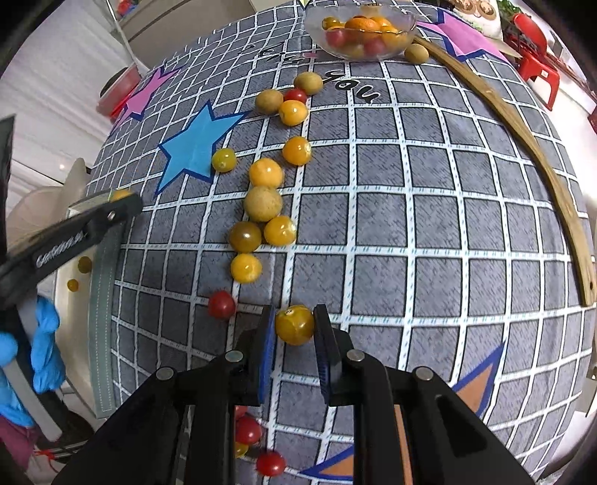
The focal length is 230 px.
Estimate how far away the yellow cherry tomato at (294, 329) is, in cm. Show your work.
Actual span ≈ 2.1 cm
Opposite edges: (293, 305), (295, 346)
Apparent span = √((295 - 293)² + (346 - 305)²) = 41 px
Depth = focal length × actual span / apparent span = 230 × 2.1 / 41 = 11.8 cm
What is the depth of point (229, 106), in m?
0.209
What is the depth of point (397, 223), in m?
0.135
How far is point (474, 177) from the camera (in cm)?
12.2
